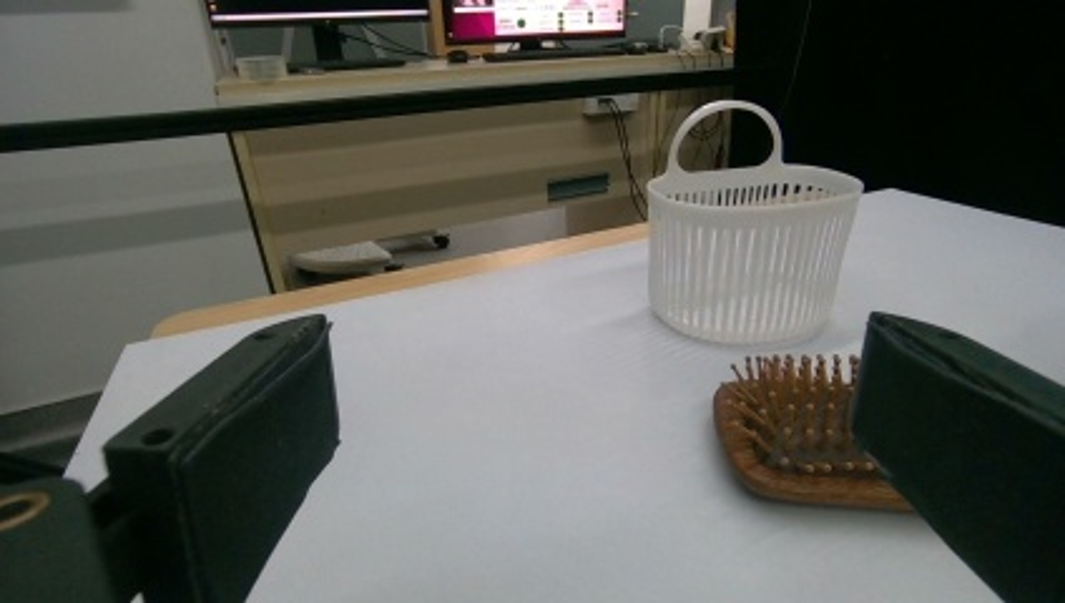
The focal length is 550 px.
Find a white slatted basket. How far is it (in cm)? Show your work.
Position in the image: (752, 252)
Edges: (649, 201), (843, 252)
Apparent size = sqrt((843 - 649)^2 + (252 - 201)^2) = 201 px
Physical size: about 12.4 cm
Depth = focal length * physical size / apparent size = 550 * 12.4 / 201 = 33.9 cm
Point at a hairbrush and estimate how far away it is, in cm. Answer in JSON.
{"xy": [792, 425], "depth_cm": 24.4}
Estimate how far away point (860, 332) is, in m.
0.360
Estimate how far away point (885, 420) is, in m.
0.080
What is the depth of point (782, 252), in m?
0.321
